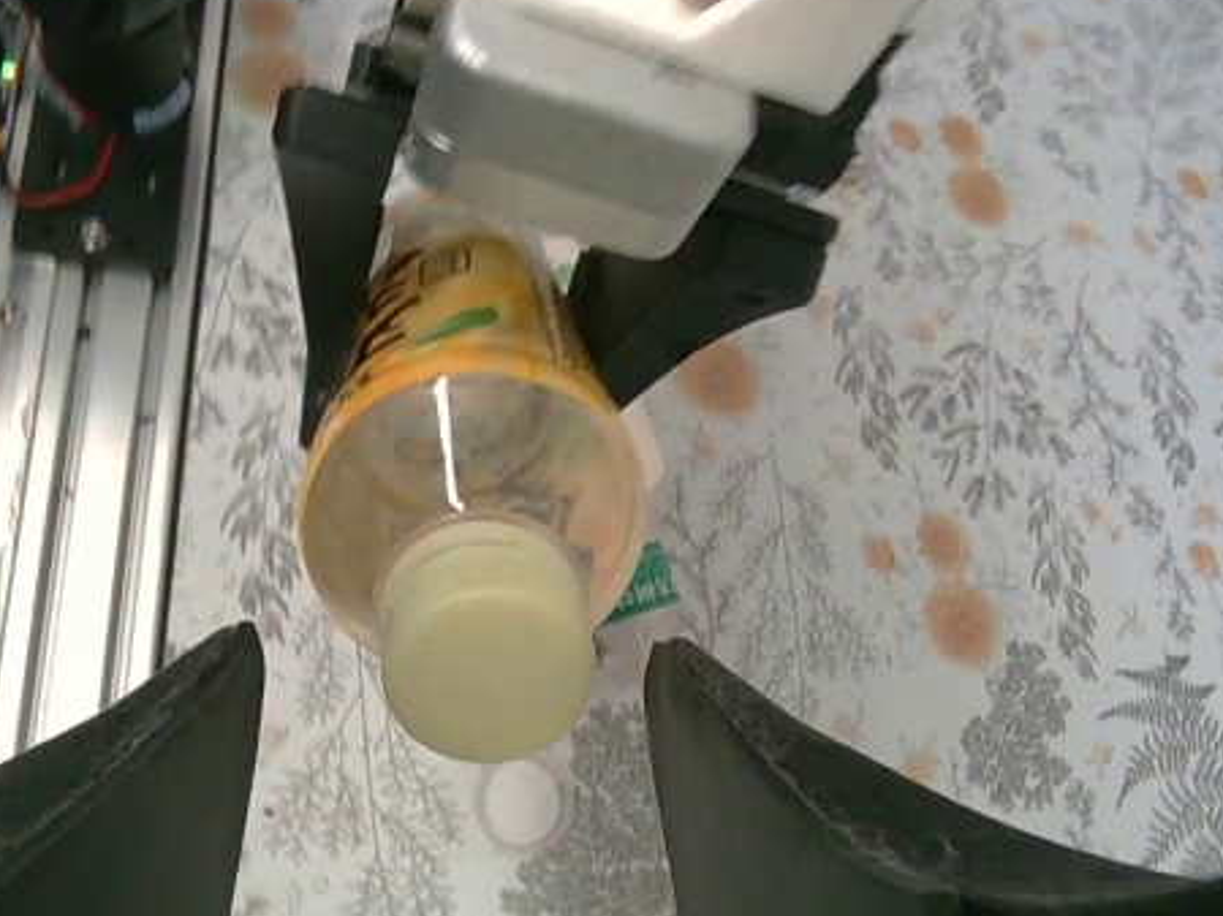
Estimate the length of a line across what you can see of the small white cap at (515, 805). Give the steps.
Actual size ≈ 3.4 cm
Edges: (482, 805), (561, 805)
Apparent size = 561 - 482 = 79 px
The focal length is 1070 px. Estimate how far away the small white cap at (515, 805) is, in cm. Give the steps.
Depth = focal length * actual size / apparent size = 1070 * 3.4 / 79 = 46.1 cm
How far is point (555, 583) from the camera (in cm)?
14.7
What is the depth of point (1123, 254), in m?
0.63
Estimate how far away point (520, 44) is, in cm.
12.8
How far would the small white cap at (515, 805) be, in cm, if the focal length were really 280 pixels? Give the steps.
Depth = focal length * actual size / apparent size = 280 * 3.4 / 79 = 12.1 cm
